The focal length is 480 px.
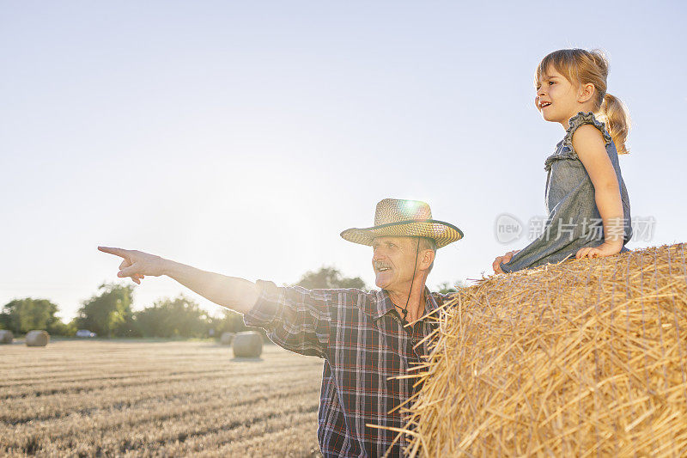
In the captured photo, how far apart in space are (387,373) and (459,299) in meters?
0.80

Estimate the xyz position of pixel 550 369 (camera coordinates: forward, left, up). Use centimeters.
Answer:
(175, -75, -51)

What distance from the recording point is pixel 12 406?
9.22 m

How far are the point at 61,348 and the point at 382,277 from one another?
34.0 m

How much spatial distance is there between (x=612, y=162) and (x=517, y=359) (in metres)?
1.37

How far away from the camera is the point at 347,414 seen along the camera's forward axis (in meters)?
2.93

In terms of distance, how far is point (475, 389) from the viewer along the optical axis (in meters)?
1.91

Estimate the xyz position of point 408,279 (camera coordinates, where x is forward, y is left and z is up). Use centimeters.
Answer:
(336, -46, -36)

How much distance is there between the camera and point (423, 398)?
2.08 metres

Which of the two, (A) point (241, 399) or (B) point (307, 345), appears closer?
(B) point (307, 345)

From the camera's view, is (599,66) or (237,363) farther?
(237,363)

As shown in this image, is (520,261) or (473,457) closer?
(473,457)

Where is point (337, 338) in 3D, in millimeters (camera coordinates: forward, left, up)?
(3074, 41, -700)

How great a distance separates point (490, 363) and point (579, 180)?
4.07 ft

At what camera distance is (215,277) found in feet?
9.41

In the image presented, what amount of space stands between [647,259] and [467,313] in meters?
0.81

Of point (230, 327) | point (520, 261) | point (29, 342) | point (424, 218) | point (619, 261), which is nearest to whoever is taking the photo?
point (619, 261)

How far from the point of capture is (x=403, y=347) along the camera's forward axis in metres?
3.04

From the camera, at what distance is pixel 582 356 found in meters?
1.74

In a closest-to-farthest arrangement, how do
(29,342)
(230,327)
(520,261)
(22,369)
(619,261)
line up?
(619,261) < (520,261) < (22,369) < (29,342) < (230,327)

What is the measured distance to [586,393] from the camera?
1.62 meters

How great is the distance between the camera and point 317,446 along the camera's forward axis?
22.6 ft

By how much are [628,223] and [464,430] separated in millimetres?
1415
